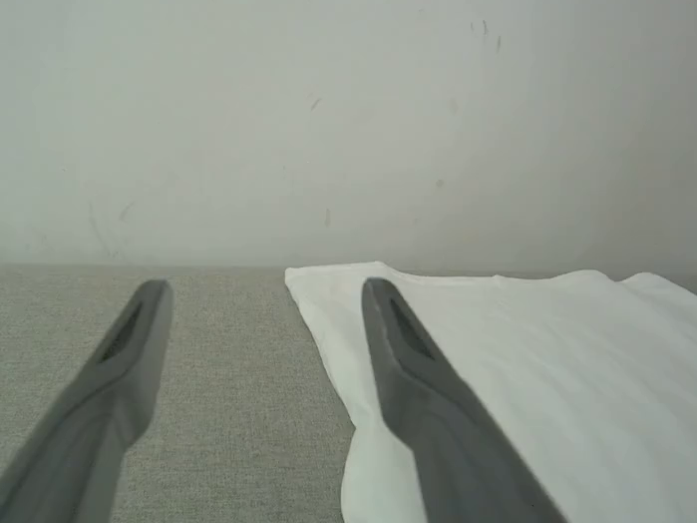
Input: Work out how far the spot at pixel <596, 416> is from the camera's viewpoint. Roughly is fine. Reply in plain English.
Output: 31 centimetres or so.
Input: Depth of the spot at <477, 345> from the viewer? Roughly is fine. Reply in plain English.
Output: About 35 centimetres from the camera.
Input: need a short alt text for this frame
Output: Open gripper facing white fabric on a grey woven surface
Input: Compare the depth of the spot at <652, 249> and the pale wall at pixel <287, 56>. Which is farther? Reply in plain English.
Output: The spot at <652, 249>, by depth.
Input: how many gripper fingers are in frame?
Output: two
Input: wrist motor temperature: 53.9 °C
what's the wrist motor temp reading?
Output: The wrist motor is at 53.9 °C.
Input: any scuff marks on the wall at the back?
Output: Yes, there are a few dark scuffs on it.
